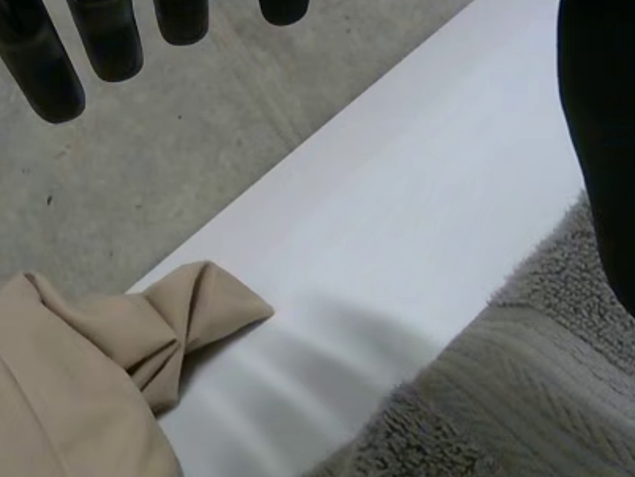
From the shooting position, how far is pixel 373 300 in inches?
10.47

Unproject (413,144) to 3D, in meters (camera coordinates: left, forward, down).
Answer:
(-0.060, 0.398, -0.059)

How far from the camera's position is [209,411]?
264 millimetres

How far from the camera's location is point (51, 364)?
252 millimetres

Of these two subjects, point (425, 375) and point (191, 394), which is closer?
point (425, 375)

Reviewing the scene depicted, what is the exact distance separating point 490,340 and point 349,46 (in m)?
0.470

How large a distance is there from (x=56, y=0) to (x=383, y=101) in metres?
0.276

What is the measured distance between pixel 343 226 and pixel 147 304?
11.8 cm

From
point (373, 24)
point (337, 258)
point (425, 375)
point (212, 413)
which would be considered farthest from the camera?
point (373, 24)

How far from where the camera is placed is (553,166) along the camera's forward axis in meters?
0.272

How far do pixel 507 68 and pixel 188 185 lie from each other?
28.6 cm

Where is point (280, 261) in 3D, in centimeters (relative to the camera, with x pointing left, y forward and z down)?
(2.2, 36.3, 1.4)

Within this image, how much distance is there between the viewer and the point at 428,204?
0.311 m

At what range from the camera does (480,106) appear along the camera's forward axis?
38.2 centimetres

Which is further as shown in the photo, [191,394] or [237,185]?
[237,185]

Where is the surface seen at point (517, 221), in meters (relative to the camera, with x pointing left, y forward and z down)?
(-0.080, 0.253, -0.007)

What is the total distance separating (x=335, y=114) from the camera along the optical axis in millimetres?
615

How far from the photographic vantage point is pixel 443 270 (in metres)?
0.254

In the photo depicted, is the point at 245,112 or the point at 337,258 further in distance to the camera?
the point at 245,112

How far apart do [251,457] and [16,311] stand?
0.129 meters

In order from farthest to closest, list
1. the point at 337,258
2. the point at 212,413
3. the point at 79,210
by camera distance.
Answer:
the point at 79,210
the point at 337,258
the point at 212,413

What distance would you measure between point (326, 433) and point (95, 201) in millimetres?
373

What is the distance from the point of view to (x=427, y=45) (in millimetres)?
632
